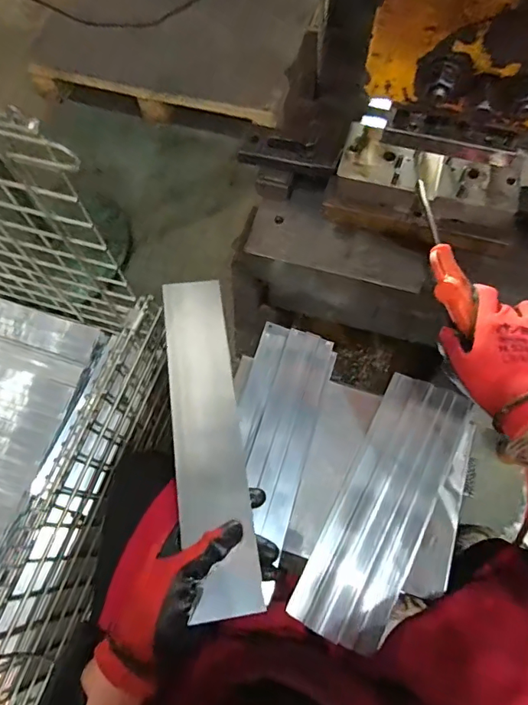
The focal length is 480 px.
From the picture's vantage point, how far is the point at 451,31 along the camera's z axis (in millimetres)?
315

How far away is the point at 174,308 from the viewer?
510 mm

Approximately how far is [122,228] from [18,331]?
415mm

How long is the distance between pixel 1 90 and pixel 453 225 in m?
1.761

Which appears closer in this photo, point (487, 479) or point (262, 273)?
point (262, 273)

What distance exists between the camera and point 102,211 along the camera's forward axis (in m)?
1.389

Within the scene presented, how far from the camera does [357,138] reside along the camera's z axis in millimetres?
536

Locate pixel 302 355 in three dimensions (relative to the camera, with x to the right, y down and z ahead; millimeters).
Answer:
(52, 5, 642)

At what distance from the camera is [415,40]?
0.327m

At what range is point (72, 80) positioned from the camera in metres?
1.511

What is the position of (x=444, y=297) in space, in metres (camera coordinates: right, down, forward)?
(0.166, -0.050, 0.437)

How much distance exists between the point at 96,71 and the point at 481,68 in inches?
60.10

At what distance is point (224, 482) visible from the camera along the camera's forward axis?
431 mm

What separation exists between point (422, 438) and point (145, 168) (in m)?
1.187

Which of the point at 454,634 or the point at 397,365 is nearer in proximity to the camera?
the point at 454,634

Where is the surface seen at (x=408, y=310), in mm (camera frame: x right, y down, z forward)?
(177, -51, 586)

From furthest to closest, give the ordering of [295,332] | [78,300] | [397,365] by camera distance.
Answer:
[397,365] → [78,300] → [295,332]

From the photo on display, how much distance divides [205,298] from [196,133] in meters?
1.116

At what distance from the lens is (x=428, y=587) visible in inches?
22.29

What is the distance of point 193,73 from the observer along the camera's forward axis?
1.431 m

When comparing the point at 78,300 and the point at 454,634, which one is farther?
the point at 78,300

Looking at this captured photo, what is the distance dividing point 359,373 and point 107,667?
2.921 ft

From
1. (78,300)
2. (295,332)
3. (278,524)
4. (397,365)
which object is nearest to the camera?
(278,524)
